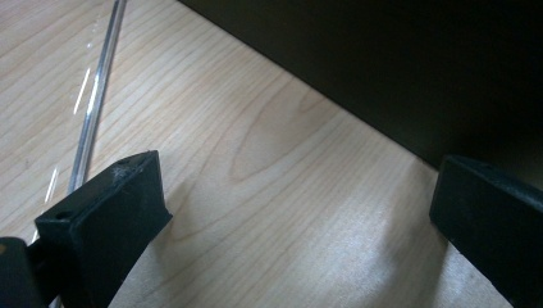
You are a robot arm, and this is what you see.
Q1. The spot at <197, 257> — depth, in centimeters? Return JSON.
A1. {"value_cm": 8.9}

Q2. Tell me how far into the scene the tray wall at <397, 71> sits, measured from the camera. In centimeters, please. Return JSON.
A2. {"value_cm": 8.2}

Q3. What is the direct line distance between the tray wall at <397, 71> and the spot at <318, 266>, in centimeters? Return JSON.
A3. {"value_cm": 6.5}

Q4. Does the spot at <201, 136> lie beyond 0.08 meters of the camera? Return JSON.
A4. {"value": true}

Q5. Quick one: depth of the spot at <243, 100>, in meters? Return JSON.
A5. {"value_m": 0.115}

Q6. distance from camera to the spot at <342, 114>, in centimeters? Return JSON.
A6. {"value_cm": 11.2}

